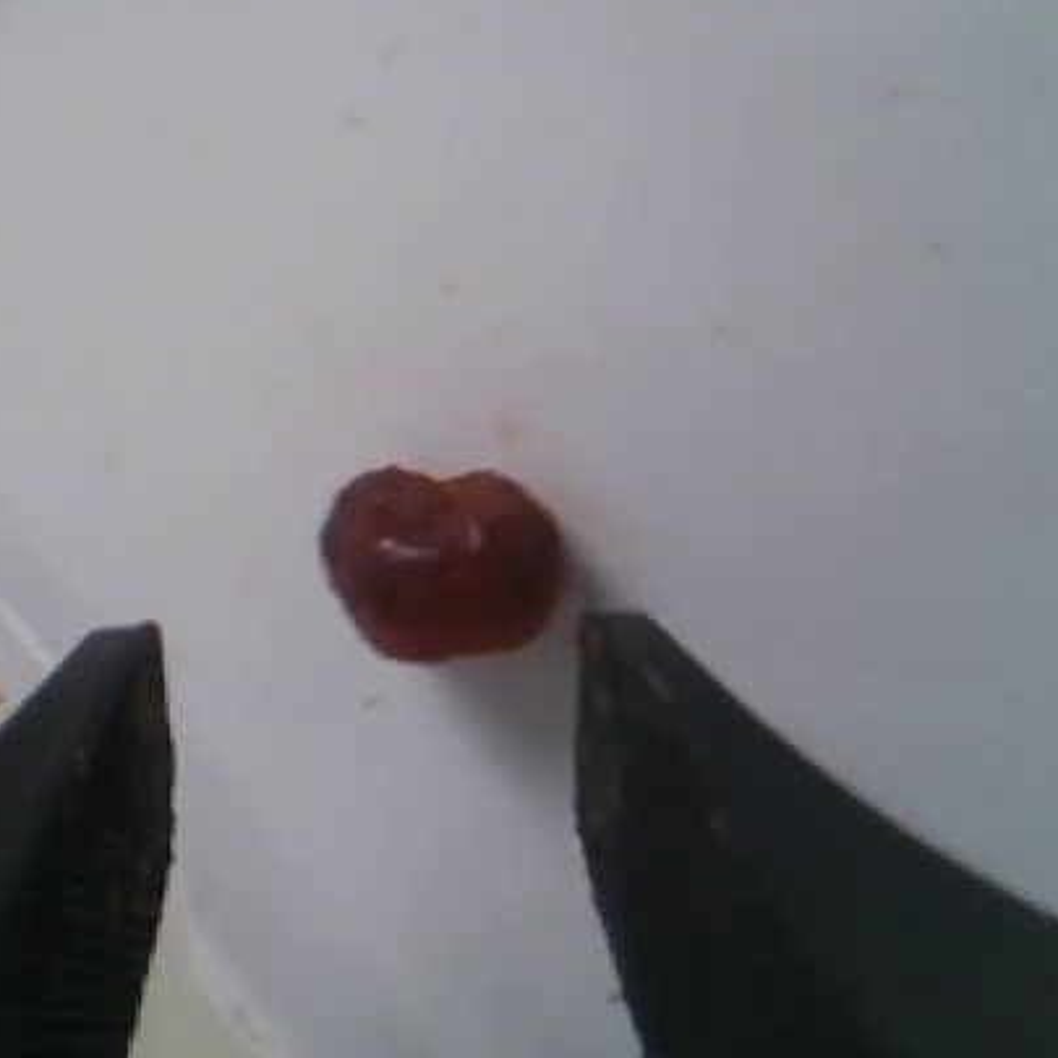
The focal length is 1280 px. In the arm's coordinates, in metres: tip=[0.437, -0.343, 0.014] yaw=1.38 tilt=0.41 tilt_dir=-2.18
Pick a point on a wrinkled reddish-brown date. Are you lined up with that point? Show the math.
Wrinkled reddish-brown date: at (445, 568)
Spot straight below the gripper: (406, 670)
Offset right in the picture: about 0.004 m
Offset up in the picture: about 0.012 m
Picture right, in the arm's axes = (cos(yaw), sin(yaw)) = (cos(1.38), sin(1.38)) = (0.190, 0.982)
Picture up, in the arm's axes = (-sin(yaw), cos(yaw)) = (-0.982, 0.190)
Move = offset right * picture right + offset up * picture up = 0.004 * (0.190, 0.982) + 0.012 * (-0.982, 0.190) = (-0.011, 0.006) m
Goal = tip + move = (0.437, -0.343) + (-0.011, 0.006) = (0.426, -0.337) m
Distance to move = sqrt((-0.011)^2 + 0.006^2) = 0.013 m
Lined up (within 0.02 m)? 0.013 < 0.02, so yes
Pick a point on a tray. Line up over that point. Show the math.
Tray: at (150, 171)
Spot straight below the gripper: (406, 670)
Offset right in the picture: about -0.039 m
Offset up in the picture: about 0.049 m
Picture right, in the arm's axes = (cos(yaw), sin(yaw)) = (cos(1.38), sin(1.38)) = (0.190, 0.982)
Picture up, in the arm's axes = (-sin(yaw), cos(yaw)) = (-0.982, 0.190)
Move = offset right * picture right + offset up * picture up = -0.039 * (0.190, 0.982) + 0.049 * (-0.982, 0.190) = (-0.056, -0.029) m
Goal = tip + move = (0.437, -0.343) + (-0.056, -0.029) = (0.381, -0.372) m
Distance to move = sqrt((-0.056)^2 + (-0.029)^2) = 0.063 m
Lined up already (within 0.02 m)? 0.063 >= 0.02, so no
